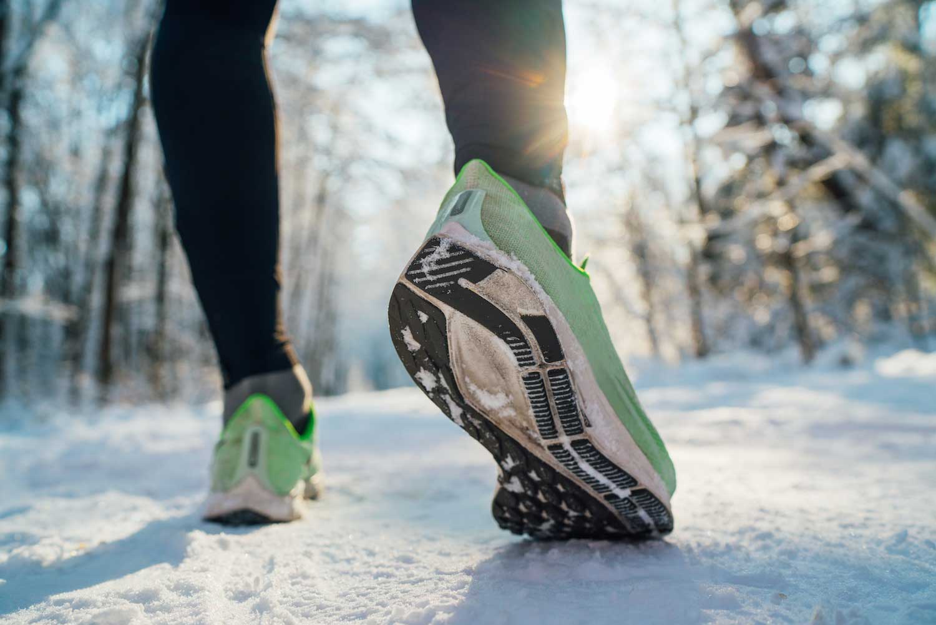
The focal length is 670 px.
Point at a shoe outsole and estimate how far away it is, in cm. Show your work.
Location: (554, 411)
Opposite edges: (411, 262), (616, 538)
Size in the image = √((616 - 411)² + (538 - 262)²) = 344 px
Physical size ≈ 21.0 cm
Distance = focal length · physical size / size in the image = 670 · 21.0 / 344 = 40.9 cm
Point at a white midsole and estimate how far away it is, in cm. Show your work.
Location: (575, 360)
Opposite edges: (440, 233), (667, 506)
Size in the image = √((667 - 440)² + (506 - 233)²) = 355 px
Physical size ≈ 21.5 cm
Distance = focal length · physical size / size in the image = 670 · 21.5 / 355 = 40.6 cm
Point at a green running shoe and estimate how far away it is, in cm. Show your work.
Location: (529, 371)
Opposite edges: (442, 202), (621, 537)
Size in the image = √((621 - 442)² + (537 - 202)²) = 380 px
Physical size ≈ 23.0 cm
Distance = focal length · physical size / size in the image = 670 · 23.0 / 380 = 40.6 cm
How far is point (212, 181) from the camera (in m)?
0.59
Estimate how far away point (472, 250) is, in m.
0.38
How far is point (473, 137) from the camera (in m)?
0.47
